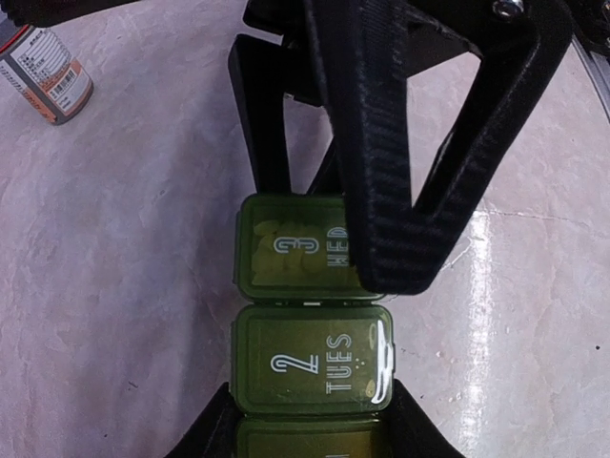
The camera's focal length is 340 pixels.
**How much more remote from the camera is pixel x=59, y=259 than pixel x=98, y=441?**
I'd say 4.2 centimetres.

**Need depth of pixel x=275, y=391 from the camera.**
7.4 centimetres.

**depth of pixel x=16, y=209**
It's roughly 19.5 centimetres from the lens.

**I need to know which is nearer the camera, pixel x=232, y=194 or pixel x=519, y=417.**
Pixel x=519, y=417.

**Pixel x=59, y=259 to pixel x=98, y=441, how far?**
Just about 11.4 centimetres.

